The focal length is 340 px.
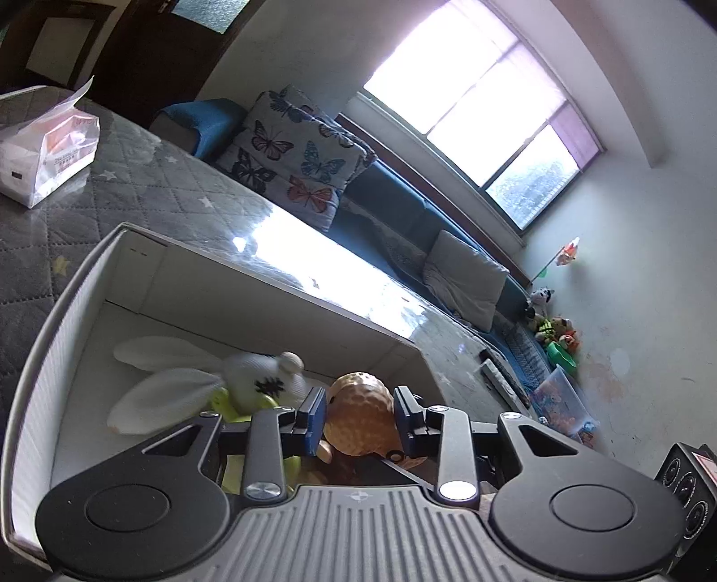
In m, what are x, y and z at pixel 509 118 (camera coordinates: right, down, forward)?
(1.215, -1.621, 2.178)

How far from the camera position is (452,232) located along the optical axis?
1.928 m

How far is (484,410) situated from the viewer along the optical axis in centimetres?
47.7

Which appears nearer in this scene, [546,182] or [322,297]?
[322,297]

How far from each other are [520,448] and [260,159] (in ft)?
4.854

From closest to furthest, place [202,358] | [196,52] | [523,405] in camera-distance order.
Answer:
1. [202,358]
2. [523,405]
3. [196,52]

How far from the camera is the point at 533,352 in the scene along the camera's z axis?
195.3cm

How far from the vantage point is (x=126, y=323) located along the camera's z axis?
7.33 inches

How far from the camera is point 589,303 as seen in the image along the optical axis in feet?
6.409

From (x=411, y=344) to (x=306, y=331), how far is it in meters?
0.102

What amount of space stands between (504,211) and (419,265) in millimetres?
1321

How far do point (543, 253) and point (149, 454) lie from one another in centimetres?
296.5

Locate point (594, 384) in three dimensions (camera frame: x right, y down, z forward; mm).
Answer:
(1480, 431, 1699)

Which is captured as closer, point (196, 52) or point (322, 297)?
point (322, 297)

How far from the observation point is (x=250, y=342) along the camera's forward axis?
245 mm

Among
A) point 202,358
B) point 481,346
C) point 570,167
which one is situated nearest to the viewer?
point 202,358

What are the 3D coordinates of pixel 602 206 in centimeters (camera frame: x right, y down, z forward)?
(199.6, -90.7, 210.4)

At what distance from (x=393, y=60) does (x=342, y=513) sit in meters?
2.690

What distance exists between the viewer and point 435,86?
2.044 metres

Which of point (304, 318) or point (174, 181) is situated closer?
point (304, 318)

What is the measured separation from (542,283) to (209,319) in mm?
2690

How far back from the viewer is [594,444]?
4.977ft

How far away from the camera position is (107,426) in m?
0.135
